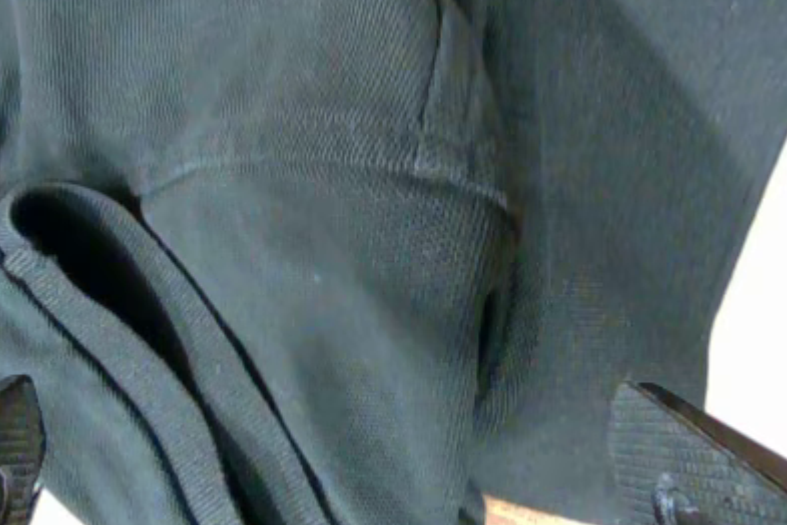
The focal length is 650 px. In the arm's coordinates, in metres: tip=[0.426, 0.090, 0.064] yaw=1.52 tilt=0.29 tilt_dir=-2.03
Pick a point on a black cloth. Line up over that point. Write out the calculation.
Black cloth: at (321, 195)
Spot straight below the gripper: (395, 281)
Gap right in the image ~ -0.017 m
Gap up in the image ~ 0.016 m
Image right, in the arm's axes = (cos(yaw), sin(yaw)) = (cos(1.52), sin(1.52)) = (0.051, 0.999)
Image up, in the arm's axes = (-sin(yaw), cos(yaw)) = (-0.999, 0.051)
Move = gap right * image right + gap up * image up = -0.017 * (0.051, 0.999) + 0.016 * (-0.999, 0.051) = (-0.017, -0.016) m
Goal = tip + move = (0.426, 0.090) + (-0.017, -0.016) = (0.409, 0.074) m
Distance to move = sqrt((-0.017)**2 + (-0.016)**2) = 0.023 m
Lined up before moving (within 0.02 m)? 0.023 >= 0.02, so no
